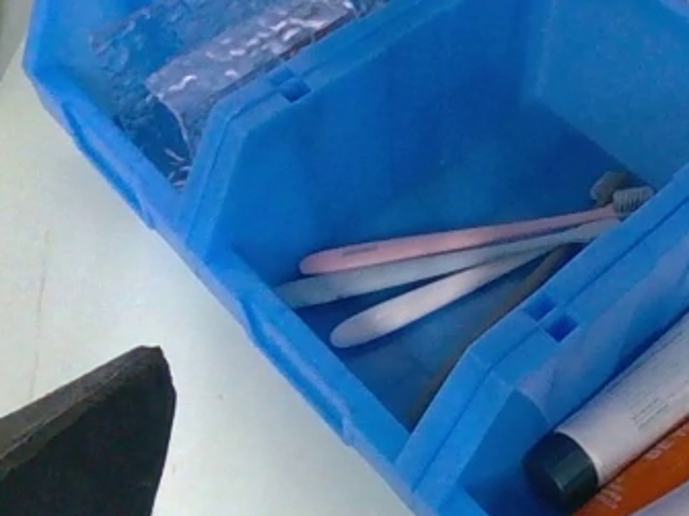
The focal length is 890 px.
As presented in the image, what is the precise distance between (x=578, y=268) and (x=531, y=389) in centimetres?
4.8

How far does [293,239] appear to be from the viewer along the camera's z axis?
0.437 m

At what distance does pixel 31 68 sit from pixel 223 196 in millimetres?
154

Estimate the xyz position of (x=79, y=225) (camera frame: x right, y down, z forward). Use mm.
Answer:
(-139, -17, 485)

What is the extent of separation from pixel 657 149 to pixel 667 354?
0.120 meters

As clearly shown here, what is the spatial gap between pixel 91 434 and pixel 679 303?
1.101ft

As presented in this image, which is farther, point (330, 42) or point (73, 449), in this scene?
point (330, 42)

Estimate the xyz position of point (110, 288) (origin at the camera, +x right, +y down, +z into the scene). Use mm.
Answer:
(-117, 16, 461)

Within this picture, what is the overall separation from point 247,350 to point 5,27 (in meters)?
0.282

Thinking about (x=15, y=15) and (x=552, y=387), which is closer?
(x=552, y=387)

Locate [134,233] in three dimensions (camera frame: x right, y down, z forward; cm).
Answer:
(-10.9, -1.3, 47.9)

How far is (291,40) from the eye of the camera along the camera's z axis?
40.5 cm

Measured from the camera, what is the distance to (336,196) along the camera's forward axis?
43.9 cm

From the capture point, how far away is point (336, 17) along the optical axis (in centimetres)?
41.1

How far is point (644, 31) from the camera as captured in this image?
41.7 centimetres

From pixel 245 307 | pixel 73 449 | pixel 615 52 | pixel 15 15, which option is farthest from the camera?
pixel 15 15

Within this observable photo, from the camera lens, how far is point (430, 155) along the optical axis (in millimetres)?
474

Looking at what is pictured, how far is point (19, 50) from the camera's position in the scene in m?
0.559

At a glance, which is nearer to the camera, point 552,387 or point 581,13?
point 552,387

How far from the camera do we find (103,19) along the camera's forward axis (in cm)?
47.4

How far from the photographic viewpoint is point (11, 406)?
1.408 ft

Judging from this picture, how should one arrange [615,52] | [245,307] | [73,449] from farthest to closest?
[615,52] → [245,307] → [73,449]

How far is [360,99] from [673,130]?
0.536 feet
